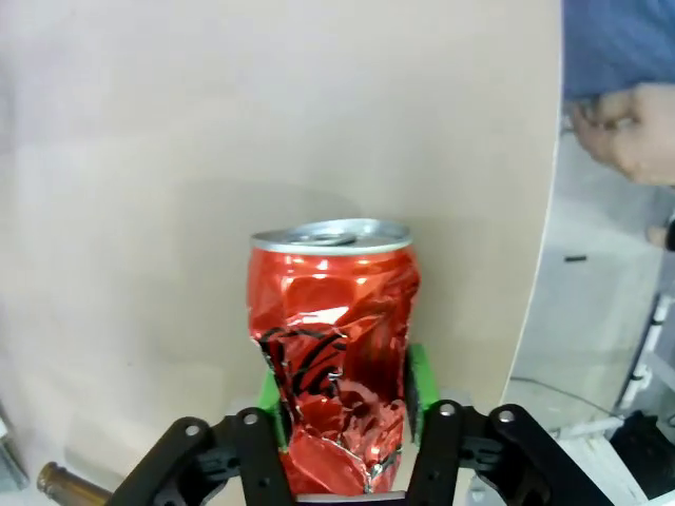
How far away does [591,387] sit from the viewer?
118.6cm

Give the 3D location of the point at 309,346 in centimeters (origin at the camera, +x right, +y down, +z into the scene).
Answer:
(-0.8, 2.4, 10.4)

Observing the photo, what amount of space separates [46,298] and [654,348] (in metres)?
1.73

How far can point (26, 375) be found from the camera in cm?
17.2

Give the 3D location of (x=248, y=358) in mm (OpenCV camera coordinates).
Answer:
(-40, 43, 162)

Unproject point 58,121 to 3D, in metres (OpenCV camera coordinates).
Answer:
(-0.126, -0.062, 0.132)

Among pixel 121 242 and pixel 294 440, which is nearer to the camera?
pixel 294 440

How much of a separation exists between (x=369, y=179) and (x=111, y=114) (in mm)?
111

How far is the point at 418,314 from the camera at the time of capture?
0.16 m

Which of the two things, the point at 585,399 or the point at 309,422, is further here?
the point at 585,399

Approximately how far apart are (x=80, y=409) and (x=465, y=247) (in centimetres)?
22.3

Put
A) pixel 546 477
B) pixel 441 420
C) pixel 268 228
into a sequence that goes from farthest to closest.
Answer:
pixel 268 228 > pixel 441 420 > pixel 546 477

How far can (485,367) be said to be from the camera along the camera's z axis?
0.537 feet

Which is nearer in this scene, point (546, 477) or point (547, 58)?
point (546, 477)

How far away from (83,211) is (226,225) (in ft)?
0.23

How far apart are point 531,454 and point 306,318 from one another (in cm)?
6.9

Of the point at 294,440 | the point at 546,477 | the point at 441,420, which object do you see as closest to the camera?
the point at 546,477

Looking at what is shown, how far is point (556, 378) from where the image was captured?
1.17 m

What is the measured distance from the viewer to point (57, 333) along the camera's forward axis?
0.16m

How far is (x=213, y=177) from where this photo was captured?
14.0 cm

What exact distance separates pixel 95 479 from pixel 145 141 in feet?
0.74

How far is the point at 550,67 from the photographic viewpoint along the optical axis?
125 mm

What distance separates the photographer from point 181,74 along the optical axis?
0.13m
